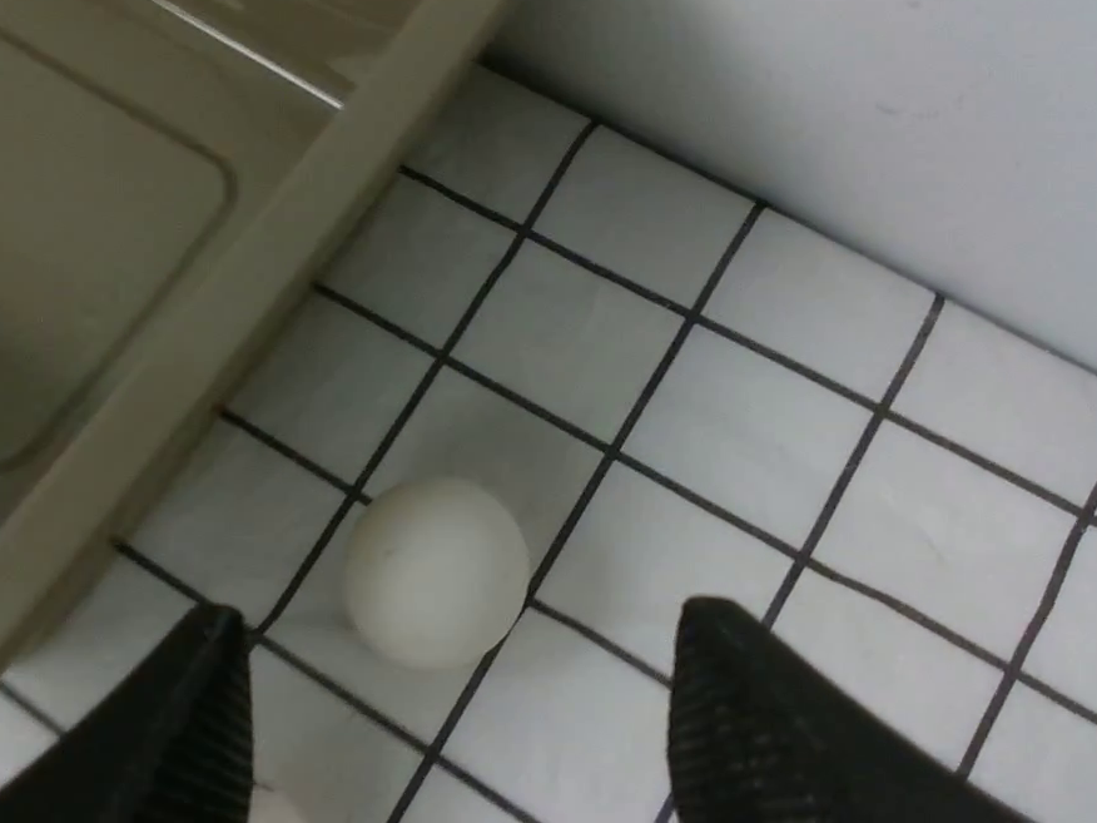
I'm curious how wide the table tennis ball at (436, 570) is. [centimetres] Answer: About 4.2 centimetres.
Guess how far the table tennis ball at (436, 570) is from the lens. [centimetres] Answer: It's roughly 24.8 centimetres from the lens.
